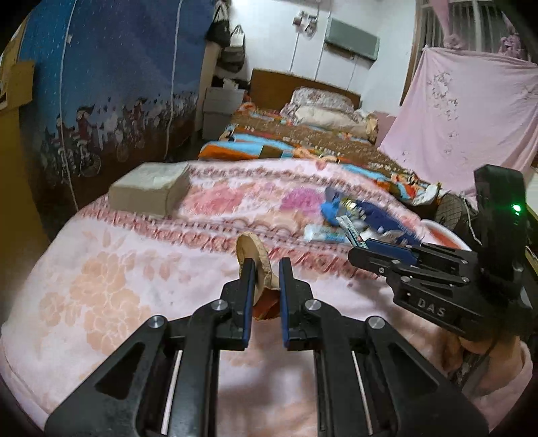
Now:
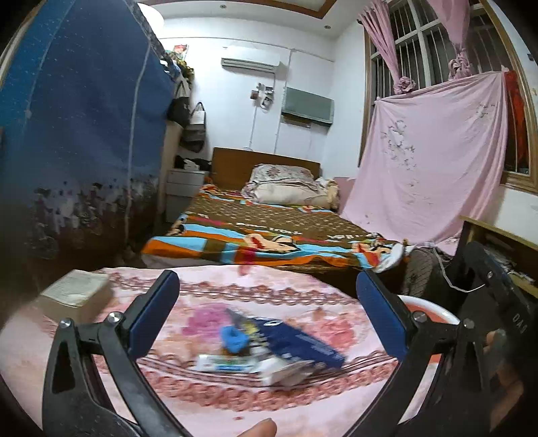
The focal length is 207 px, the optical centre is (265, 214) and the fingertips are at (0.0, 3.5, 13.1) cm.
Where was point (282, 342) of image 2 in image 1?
[377, 216]
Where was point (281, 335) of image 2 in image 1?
[375, 211]
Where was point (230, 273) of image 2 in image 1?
[309, 166]
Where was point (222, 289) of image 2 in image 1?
[307, 177]
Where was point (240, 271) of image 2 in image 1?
[317, 165]
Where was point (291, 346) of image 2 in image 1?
[383, 221]
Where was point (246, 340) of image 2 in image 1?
[346, 214]
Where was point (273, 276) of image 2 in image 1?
[346, 173]
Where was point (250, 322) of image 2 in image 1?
[349, 199]
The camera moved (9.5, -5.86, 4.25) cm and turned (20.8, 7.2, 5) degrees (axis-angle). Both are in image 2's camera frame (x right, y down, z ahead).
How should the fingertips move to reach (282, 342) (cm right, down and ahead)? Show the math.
Match in image 1: (377, 216)
Lens distortion: too large to triangulate
Depth ~ 18.8 cm
Right of the camera ~ 1.8 cm
Down from the camera ~ 13.5 cm
From the fingertips = (right, down, depth) - fingertips = (1.8, 13.5, 18.8) - (0.0, 3.5, 13.1) = (1.8, 10.0, 5.7) cm
Between the fingers? no
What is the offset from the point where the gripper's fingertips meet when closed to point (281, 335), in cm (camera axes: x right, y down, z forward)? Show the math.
Match in image 1: (375, 211)
Lens distortion: too large to triangulate
Depth ~ 19.4 cm
Right of the camera ~ 1.8 cm
Down from the camera ~ 13.1 cm
From the fingertips = (right, down, depth) - fingertips = (1.8, 13.1, 19.4) - (0.0, 3.5, 13.1) = (1.8, 9.6, 6.3) cm
Between the fingers? no
